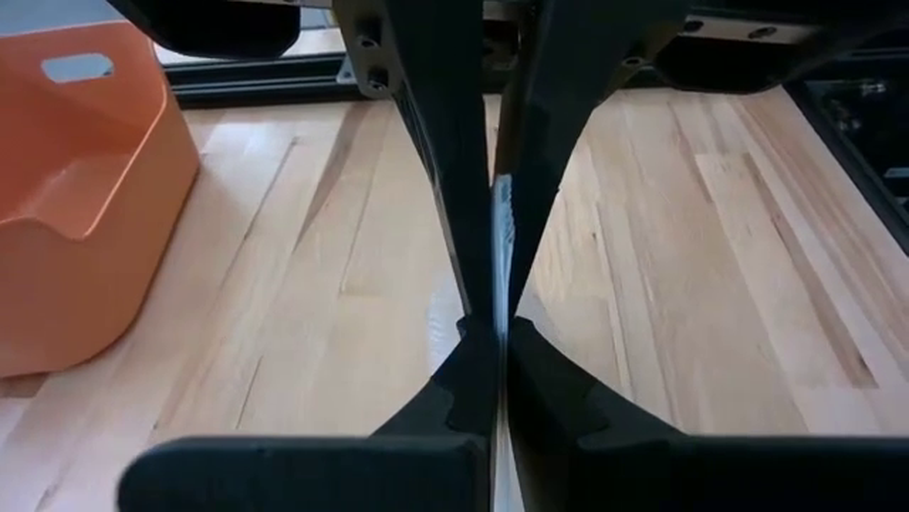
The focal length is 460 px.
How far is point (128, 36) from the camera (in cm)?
37.2
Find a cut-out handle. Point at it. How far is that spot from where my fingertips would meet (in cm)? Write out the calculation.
Where the fingertips would meet: pixel (501, 340), depth ≈ 11.0 cm
Cut-out handle: pixel (87, 66), depth ≈ 39.8 cm
Ahead = object depth − fingertip depth = 39.8 − 11.0 = 28.8 cm
Right of the fingertips ≈ -33.5 cm
Down from the fingertips ≈ -18.8 cm
Distance = √(ahead² + right² + down²) = √(28.8² + (-33.5)² + (-18.8)²) = 48.0 cm
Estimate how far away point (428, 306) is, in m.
0.32
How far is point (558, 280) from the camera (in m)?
0.32
